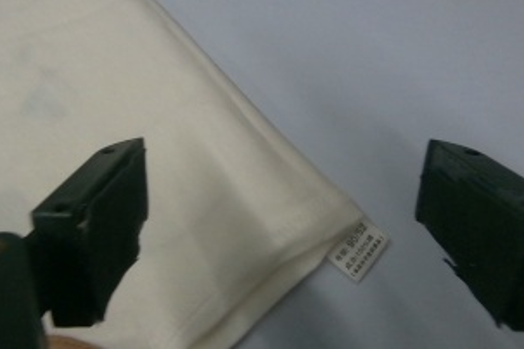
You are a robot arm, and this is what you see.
If I flick the cloth @ (42, 68) sideways toward whichever left-or-right border of the image is closest, does it go right or left?
left
With pixel x increasing to the right, is the image centre's x minus the cloth @ (42, 68)'s x-coordinate negative or positive?
positive
